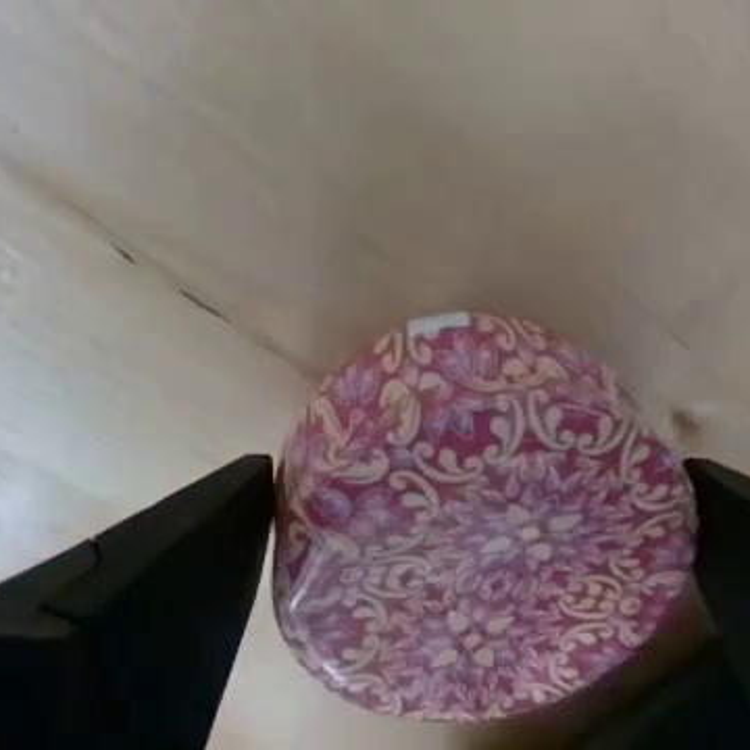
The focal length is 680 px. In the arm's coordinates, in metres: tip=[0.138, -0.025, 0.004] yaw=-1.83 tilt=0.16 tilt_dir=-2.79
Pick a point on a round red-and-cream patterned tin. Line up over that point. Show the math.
Round red-and-cream patterned tin: pixel (476, 511)
Going straight down, the gripper lands at: (487, 488)
Gap right in the picture ≈ -0.005 m
Gap up in the picture ≈ 0.011 m (as if seen from straight overhead; perspective puts the point's pixel below the landing spot)
Picture right, in the arm's axes = (cos(yaw), sin(yaw)) = (cos(-1.83), sin(-1.83)) = (-0.256, -0.967)
Picture up, in the arm's axes = (-sin(yaw), cos(yaw)) = (0.967, -0.256)
Move = gap right × picture right + gap up × picture up = -0.005 × (-0.256, -0.967) + 0.011 × (0.967, -0.256) = (0.012, 0.002) m
Target = tip + move = (0.138, -0.025) + (0.012, 0.002) = (0.150, -0.023) m
Distance to move = √(0.012² + 0.002²) = 0.012 m
Lined up already (within 0.02 m)? 0.012 < 0.02, so yes
